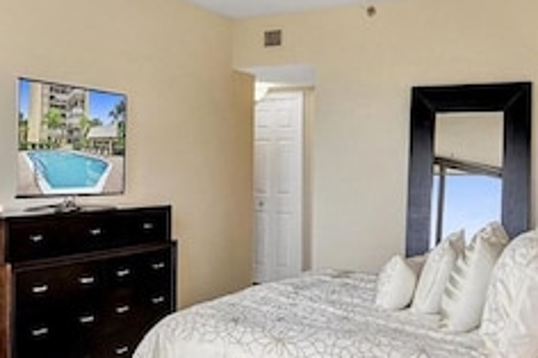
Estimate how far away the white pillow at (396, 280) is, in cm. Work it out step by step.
Opposite edges: (396, 255), (396, 311)
True span ~ 25.0 cm
Span in pixels = 311 - 255 = 56 px
Focal length ~ 690 px
Depth = focal length * true span / span in pixels = 690 * 25.0 / 56 = 308.0 cm
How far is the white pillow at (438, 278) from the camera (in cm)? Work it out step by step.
Opposite edges: (452, 232), (422, 315)
True span ~ 37.8 cm
Span in pixels = sqrt((452 - 422)**2 + (315 - 232)**2) = 88 px
Depth = focal length * true span / span in pixels = 690 * 37.8 / 88 = 296.4 cm
